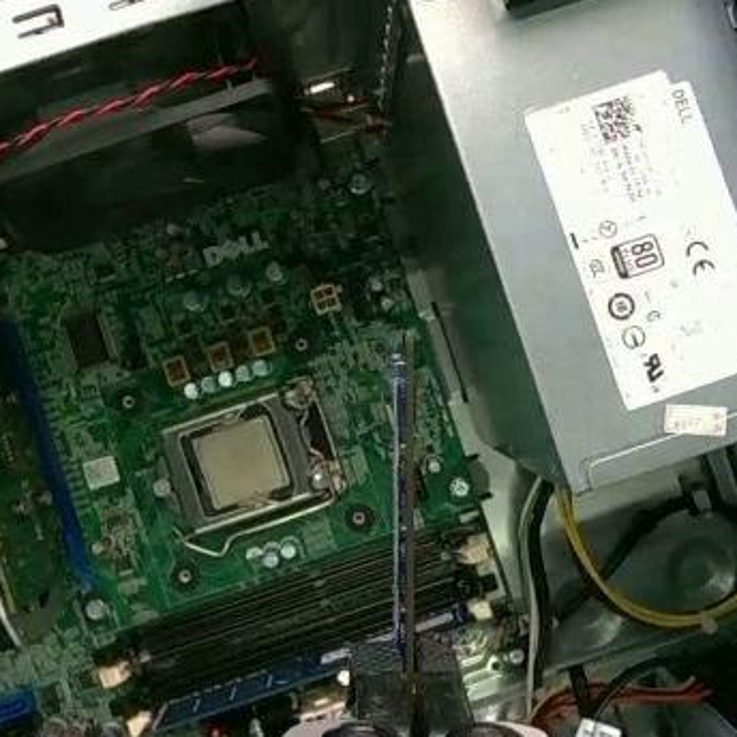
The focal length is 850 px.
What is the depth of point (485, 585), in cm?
33.0
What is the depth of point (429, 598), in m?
0.33
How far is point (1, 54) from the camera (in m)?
0.20
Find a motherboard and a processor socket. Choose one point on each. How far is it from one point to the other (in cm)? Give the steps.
Motherboard: at (116, 444), depth ~ 34.9 cm
Processor socket: at (251, 463), depth ~ 34.5 cm
Offset across the image ~ 5.6 cm
Depth offset = 34.9 - 34.5 = 0.4 cm
Distance = sqrt(offset across the image**2 + depth offset**2) = sqrt(5.6**2 + 0.4**2) = 5.6 cm
